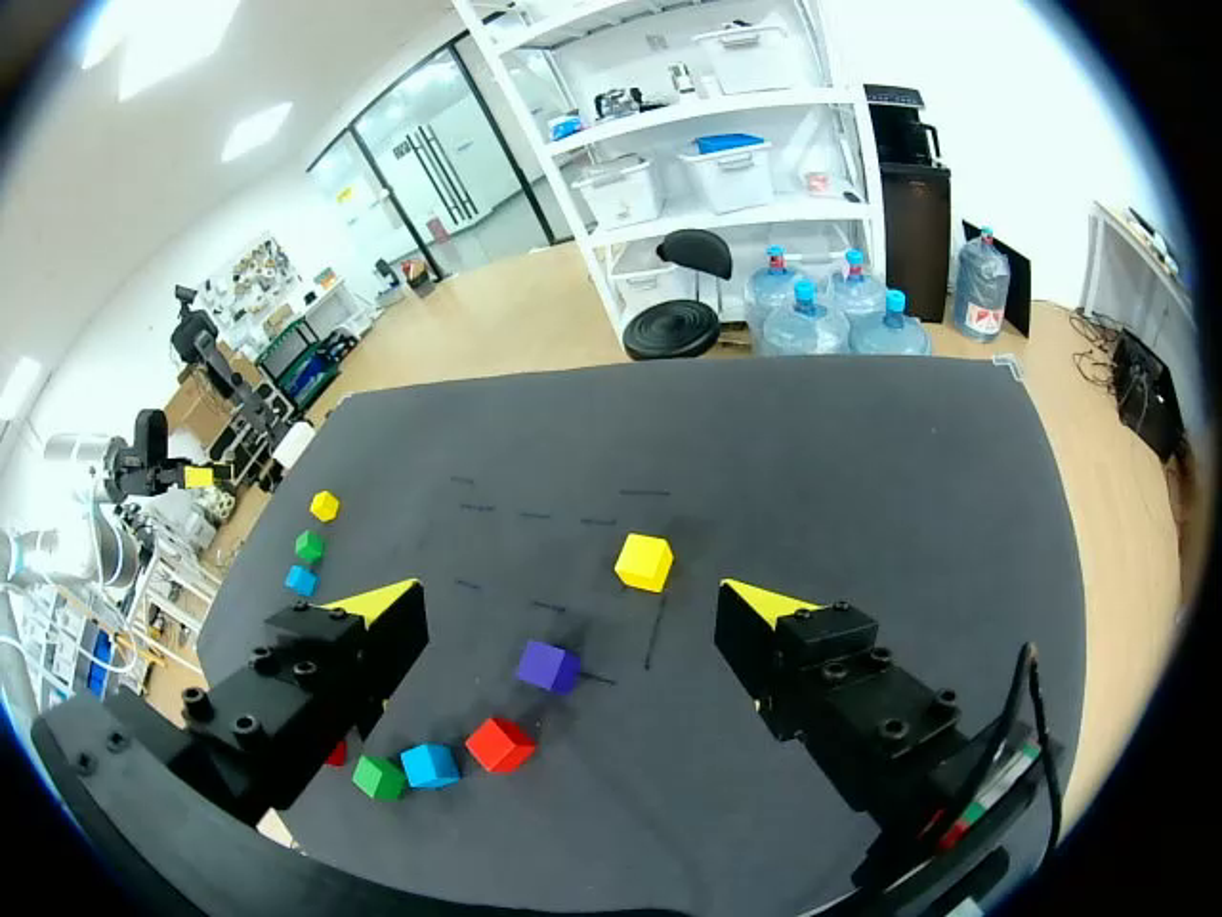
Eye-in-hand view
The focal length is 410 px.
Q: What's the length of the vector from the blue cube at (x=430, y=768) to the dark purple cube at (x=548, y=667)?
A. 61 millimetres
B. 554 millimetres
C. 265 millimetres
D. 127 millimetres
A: D
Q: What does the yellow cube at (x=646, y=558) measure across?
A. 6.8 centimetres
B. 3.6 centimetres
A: B
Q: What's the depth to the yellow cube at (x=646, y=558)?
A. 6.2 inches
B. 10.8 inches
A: B
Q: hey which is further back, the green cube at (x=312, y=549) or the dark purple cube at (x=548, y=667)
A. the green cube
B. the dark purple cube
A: A
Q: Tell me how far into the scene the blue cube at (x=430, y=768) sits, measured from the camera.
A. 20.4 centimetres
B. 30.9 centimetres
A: A
